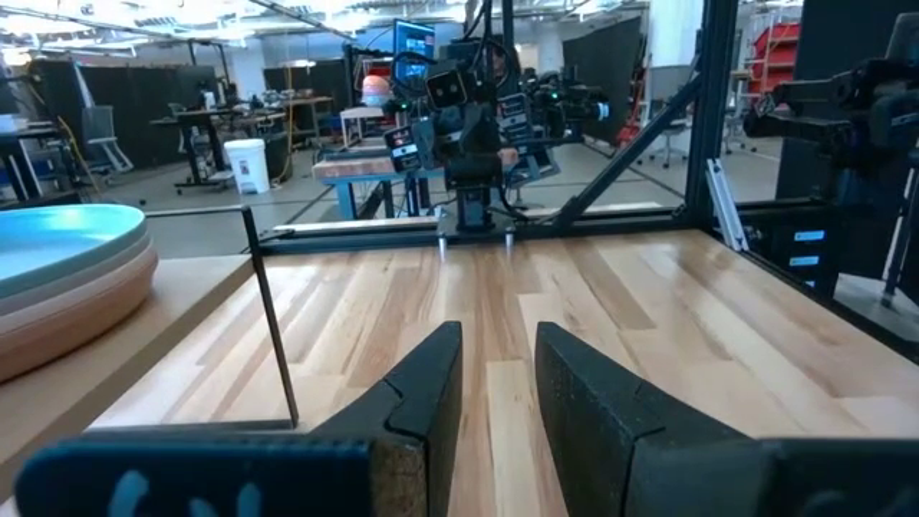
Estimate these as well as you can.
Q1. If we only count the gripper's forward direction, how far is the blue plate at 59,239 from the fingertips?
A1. Around 18.2cm.

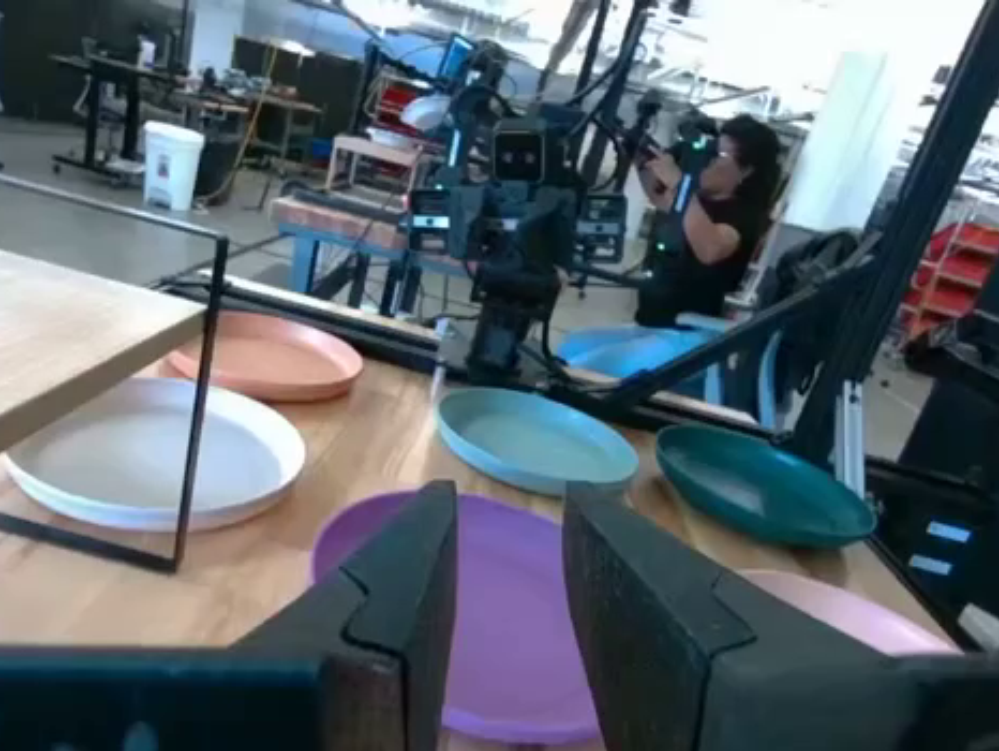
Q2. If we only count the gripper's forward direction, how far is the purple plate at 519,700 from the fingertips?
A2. Around 16.7cm.

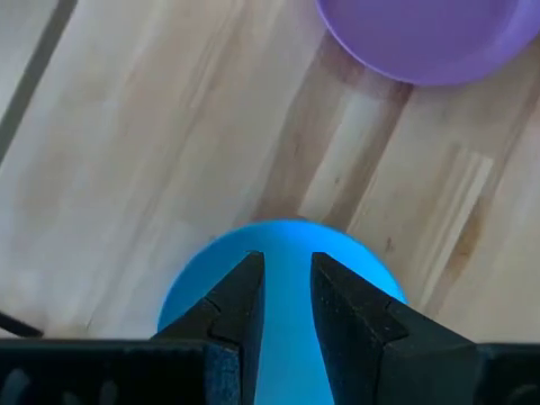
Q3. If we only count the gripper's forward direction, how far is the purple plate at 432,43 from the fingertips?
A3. Around 23.5cm.

